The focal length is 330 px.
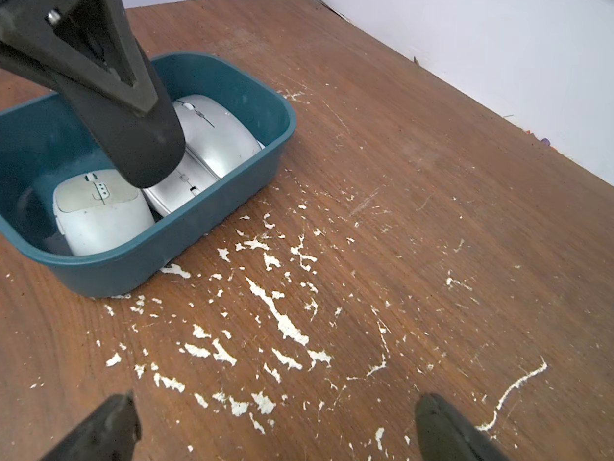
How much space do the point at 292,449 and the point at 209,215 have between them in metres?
0.164

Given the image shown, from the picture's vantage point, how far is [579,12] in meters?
0.461

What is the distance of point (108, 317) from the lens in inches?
8.73

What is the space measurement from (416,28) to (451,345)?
527 mm

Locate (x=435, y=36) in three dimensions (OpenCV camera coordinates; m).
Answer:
(0.210, -0.303, 0.584)

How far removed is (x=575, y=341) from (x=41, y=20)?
1.443 feet

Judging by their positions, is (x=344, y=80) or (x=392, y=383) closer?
(x=392, y=383)

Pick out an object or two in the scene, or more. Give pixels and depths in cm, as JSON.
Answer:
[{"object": "table", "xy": [460, 247], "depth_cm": 35.8}, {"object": "storage box", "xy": [115, 268], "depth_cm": 19.4}]

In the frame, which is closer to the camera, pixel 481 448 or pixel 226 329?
pixel 481 448

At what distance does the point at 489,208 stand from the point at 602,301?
129 millimetres

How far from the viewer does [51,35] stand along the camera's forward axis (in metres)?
0.141

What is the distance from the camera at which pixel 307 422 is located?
21.9 centimetres

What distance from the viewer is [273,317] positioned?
25.7 centimetres

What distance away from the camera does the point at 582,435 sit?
26.9cm

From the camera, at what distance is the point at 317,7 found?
2.251 feet

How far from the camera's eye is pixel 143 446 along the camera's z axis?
0.185 metres

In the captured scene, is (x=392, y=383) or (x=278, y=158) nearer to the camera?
(x=392, y=383)

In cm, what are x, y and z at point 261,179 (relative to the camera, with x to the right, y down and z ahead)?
(-4.3, -4.4, 30.1)
